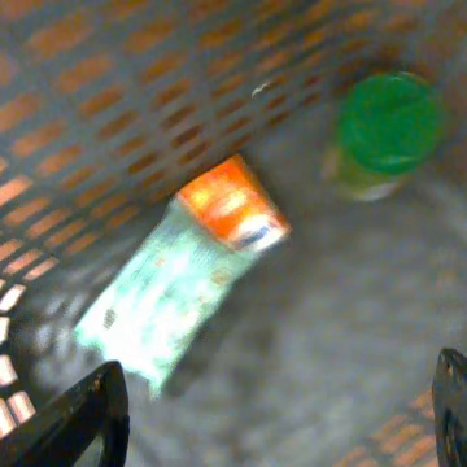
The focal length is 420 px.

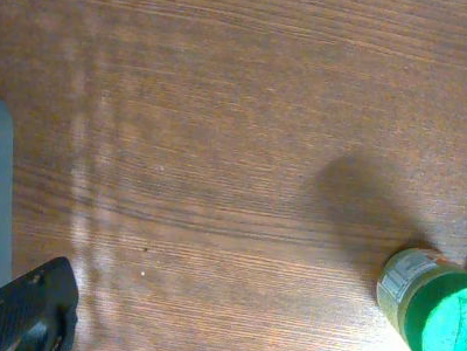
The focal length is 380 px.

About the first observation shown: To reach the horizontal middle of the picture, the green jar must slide left.
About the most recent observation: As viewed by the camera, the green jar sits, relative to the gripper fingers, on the right.
